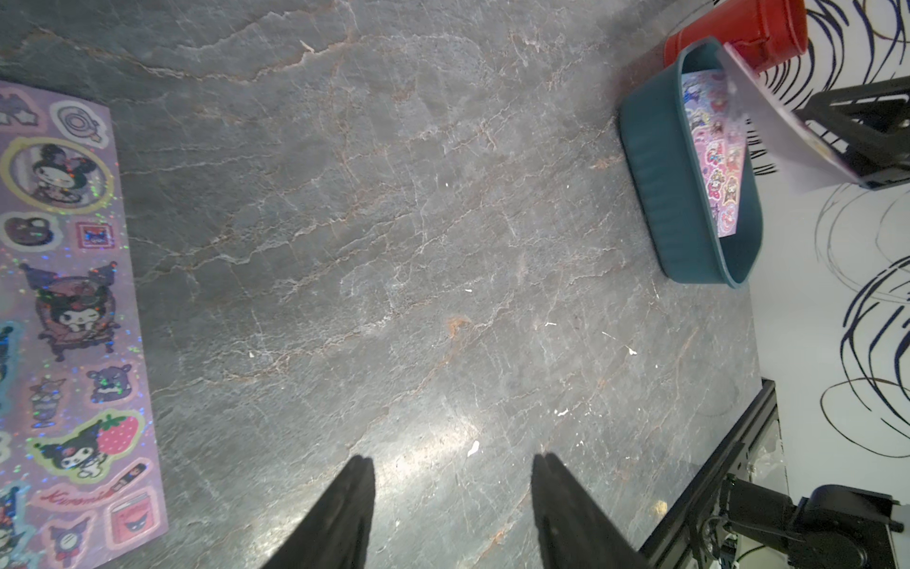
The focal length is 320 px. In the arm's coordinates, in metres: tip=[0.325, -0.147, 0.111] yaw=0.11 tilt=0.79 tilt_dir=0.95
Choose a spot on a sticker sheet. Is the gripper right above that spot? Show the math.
Sticker sheet: pixel (80, 477)
Where the gripper would land: (350, 398)
Gap right in the picture ≈ -0.103 m
Gap up in the picture ≈ -0.015 m
Picture right, in the arm's axes = (cos(yaw), sin(yaw)) = (cos(0.11), sin(0.11)) = (0.994, 0.110)
Picture up, in the arm's axes = (-sin(yaw), cos(yaw)) = (-0.110, 0.994)
Move = gap right * picture right + gap up * picture up = -0.103 * (0.994, 0.110) + (-0.015) * (-0.110, 0.994) = (-0.101, -0.026) m
Target = tip + move = (0.325, -0.147) + (-0.101, -0.026) = (0.224, -0.173) m
Distance to move = sqrt((-0.101)^2 + (-0.026)^2) = 0.104 m
Lined up (within 0.02 m)? 0.104 >= 0.02, so no
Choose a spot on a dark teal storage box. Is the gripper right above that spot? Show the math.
Dark teal storage box: pixel (699, 257)
Where the gripper would land: (350, 398)
Gap right in the picture ≈ 0.354 m
Gap up in the picture ≈ 0.102 m
Picture right, in the arm's axes = (cos(yaw), sin(yaw)) = (cos(0.11), sin(0.11)) = (0.994, 0.110)
Picture up, in the arm's axes = (-sin(yaw), cos(yaw)) = (-0.110, 0.994)
Move = gap right * picture right + gap up * picture up = 0.354 * (0.994, 0.110) + 0.102 * (-0.110, 0.994) = (0.341, 0.140) m
Target = tip + move = (0.325, -0.147) + (0.341, 0.140) = (0.666, -0.007) m
Distance to move = sqrt(0.341^2 + 0.140^2) = 0.369 m
Lined up (within 0.02 m)? 0.369 >= 0.02, so no
